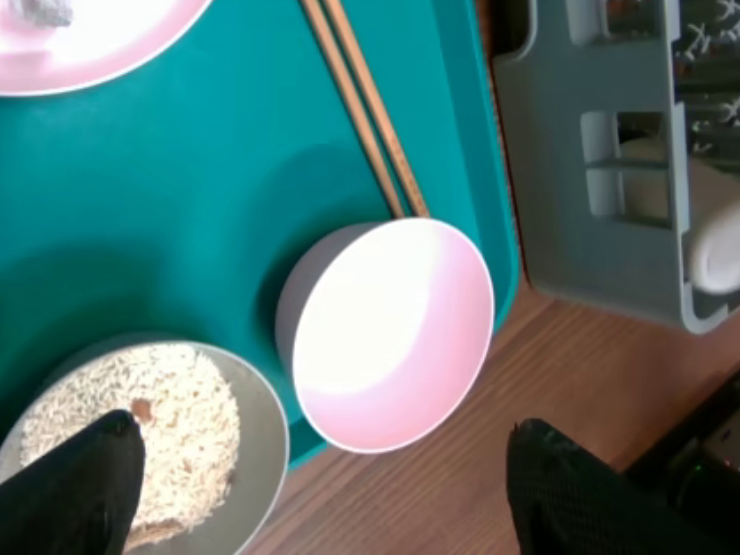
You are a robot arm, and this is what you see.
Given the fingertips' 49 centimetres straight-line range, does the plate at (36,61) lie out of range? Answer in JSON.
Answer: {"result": false}
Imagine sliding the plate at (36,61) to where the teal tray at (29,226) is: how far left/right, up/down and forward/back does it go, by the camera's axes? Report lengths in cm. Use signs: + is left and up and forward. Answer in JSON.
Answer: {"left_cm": 1.3, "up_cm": -6.3, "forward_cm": 1.9}
